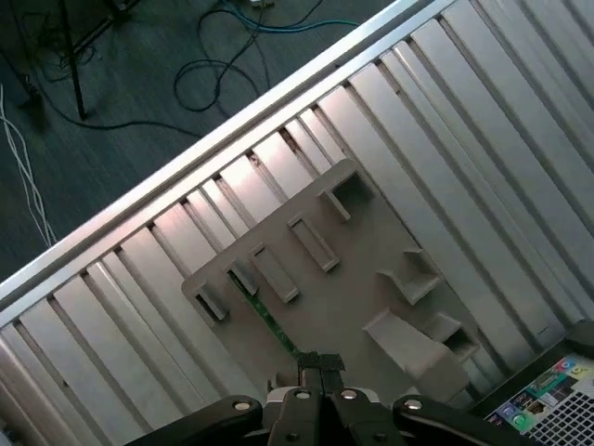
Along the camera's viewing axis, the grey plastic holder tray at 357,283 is 35.6 centimeters out.
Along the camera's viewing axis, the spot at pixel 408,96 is 37.0 centimeters out.
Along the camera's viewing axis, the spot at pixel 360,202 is 35.7 centimeters out.
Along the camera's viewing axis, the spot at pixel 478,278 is 36.7 centimeters out.
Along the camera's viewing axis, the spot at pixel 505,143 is 37.1 centimeters out.
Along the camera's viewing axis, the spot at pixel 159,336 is 35.6 centimeters out.
